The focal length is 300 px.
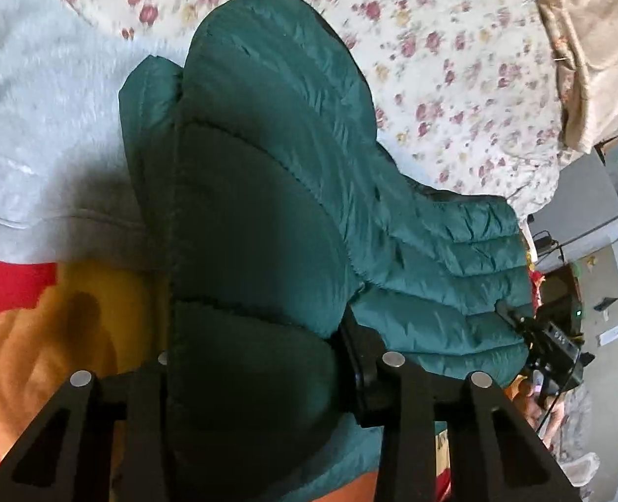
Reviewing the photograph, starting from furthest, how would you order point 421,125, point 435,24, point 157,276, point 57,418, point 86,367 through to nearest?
1. point 421,125
2. point 435,24
3. point 157,276
4. point 86,367
5. point 57,418

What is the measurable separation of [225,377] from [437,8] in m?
0.46

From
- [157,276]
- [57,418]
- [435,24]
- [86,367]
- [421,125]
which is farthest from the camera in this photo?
[421,125]

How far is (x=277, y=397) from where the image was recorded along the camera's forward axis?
7.2 cm

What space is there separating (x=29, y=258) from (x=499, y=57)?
643mm

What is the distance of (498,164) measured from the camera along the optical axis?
0.58 meters

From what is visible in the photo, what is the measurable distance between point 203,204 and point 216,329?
0.03 m

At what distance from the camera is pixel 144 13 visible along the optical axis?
186 mm

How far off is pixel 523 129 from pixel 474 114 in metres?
0.20

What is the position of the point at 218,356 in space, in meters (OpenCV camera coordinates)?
(-0.021, 0.026, 0.068)

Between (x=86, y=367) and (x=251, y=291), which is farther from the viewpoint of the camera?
(x=86, y=367)

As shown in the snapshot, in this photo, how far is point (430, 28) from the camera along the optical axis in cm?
30.4

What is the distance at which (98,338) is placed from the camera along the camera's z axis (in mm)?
134

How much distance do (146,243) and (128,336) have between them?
5.9 centimetres

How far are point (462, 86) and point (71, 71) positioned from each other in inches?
20.04

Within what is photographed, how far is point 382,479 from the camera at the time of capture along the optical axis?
49 millimetres

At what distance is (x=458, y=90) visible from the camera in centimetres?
39.3

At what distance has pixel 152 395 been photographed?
0.07 metres

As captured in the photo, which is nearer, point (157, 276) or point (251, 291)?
point (251, 291)

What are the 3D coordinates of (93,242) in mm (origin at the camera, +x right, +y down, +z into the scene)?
(-124, -3, 144)

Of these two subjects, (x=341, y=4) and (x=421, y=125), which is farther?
(x=421, y=125)

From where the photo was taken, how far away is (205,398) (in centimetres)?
6.3

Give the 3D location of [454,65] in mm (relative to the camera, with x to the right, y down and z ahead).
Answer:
(228, -272, 355)
